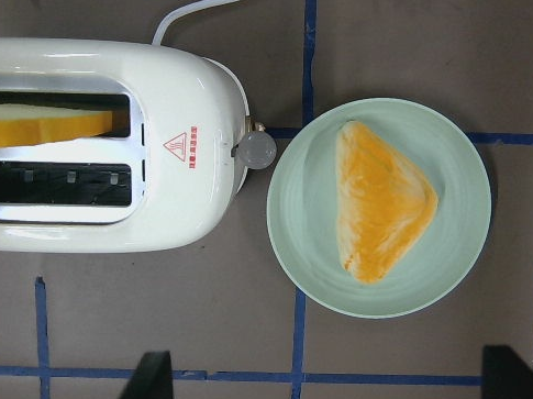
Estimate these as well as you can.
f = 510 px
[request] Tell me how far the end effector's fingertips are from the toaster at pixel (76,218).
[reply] 8.3 in
